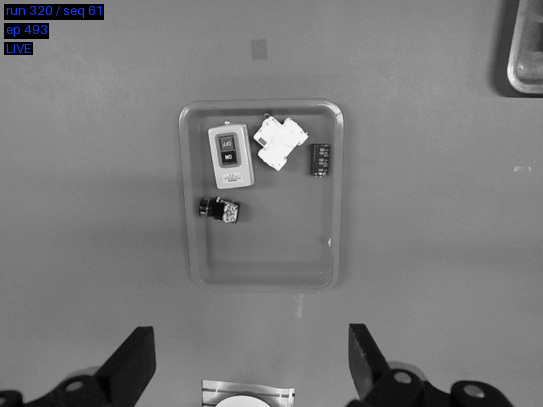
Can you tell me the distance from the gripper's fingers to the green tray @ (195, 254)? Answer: My estimate: 17.1 inches.
